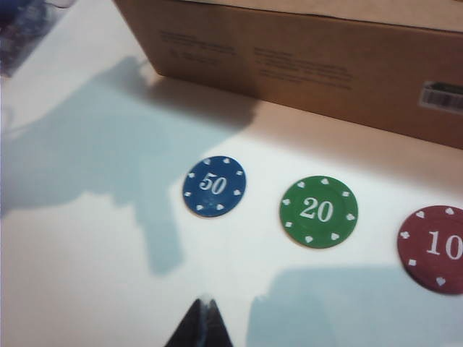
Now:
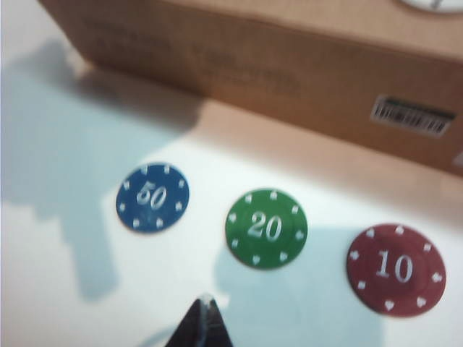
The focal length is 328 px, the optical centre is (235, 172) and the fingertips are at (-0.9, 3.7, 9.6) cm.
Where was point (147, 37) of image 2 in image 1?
[214, 44]
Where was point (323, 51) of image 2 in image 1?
[374, 41]
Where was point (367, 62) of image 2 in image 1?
[413, 48]
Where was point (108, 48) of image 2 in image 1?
[179, 58]
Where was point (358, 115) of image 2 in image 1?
[406, 103]
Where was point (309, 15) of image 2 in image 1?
[361, 9]
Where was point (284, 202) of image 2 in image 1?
[335, 188]
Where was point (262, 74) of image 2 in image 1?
[315, 70]
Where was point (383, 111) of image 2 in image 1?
[431, 97]
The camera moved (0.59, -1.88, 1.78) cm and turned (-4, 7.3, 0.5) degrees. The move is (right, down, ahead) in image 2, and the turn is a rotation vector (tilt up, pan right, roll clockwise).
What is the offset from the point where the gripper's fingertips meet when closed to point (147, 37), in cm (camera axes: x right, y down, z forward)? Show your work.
Match in image 1: (214, 44)
Lens distortion: small, but the parallax is too slight for a reliable depth
Estimated depth: about 16.3 cm
Right of the camera = (x - centre x) * depth / focal length = (147 - 235) * 16.3 / 328 = -4.4 cm
Down from the camera = (y - centre y) * depth / focal length = (37 - 172) * 16.3 / 328 = -6.7 cm
From the fingertips = (right, down, depth) - fingertips = (-4.4, -6.7, 16.3) - (-0.9, 3.7, 9.6) = (-3.5, -10.4, 6.7) cm
Would closing now pinch that exact spot? no
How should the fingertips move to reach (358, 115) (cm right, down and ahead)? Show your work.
Match in image 1: (406, 103)
Lens distortion: small
Corrected for the turn = (406, 103) rotated by (4, -7.3, -0.5) degrees = (358, 82)
Disparity in y = 82 - 115 = -33 px
Pixels from centre = 82 - 172 = -90 px
Depth = (focal length * move down - pixels from centre * move ahead) / disparity = (328 * (-1.88) - (-90) * 1.78) / (-33) = (-616.64 - (-160.2)) / (-33) = -456.44 / (-33) = 13.8 cm
Right of the camera = (x - centre x) * depth / focal length = (358 - 235) * 13.8 / 328 = 5.2 cm
Down from the camera = (y - centre y) * depth / focal length = (115 - 172) * 13.8 / 328 = -2.4 cm
From the fingertips = (right, down, depth) - fingertips = (5.2, -2.4, 13.8) - (-0.9, 3.7, 9.6) = (6.1, -6.1, 4.2) cm
Would closing now pinch that exact spot? no
